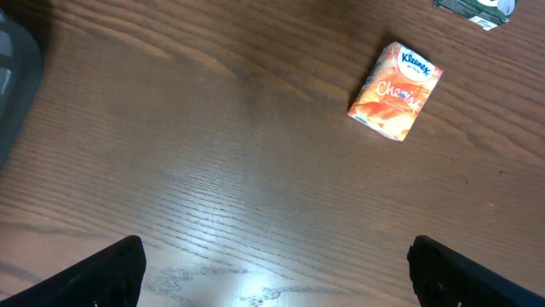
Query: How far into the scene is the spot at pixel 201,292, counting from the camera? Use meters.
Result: 0.277 m
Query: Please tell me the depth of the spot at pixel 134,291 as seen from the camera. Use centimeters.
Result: 9.2 cm
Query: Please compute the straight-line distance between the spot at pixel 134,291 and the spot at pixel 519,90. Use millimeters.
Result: 376 mm
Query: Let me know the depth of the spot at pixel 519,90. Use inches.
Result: 11.2 in
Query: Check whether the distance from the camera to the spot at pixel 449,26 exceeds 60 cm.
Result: no
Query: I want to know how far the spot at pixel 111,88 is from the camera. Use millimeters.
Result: 252 mm
